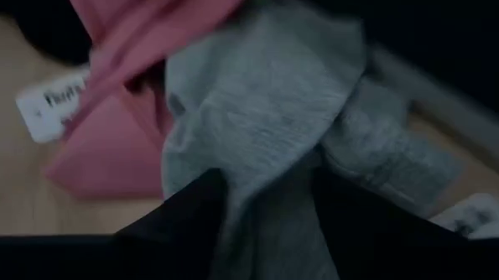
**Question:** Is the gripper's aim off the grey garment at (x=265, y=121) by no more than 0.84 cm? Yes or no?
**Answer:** no

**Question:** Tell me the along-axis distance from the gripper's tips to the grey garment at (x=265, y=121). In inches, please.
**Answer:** 0.3

